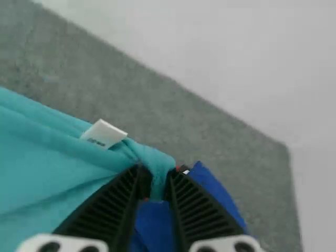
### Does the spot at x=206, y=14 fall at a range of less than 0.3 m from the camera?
Nope

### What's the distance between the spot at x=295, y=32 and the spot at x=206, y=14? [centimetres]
17.6

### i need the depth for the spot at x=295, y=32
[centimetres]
46.0

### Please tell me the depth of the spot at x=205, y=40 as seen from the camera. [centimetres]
50.3

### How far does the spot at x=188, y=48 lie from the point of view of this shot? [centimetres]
52.2

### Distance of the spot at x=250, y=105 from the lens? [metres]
0.612

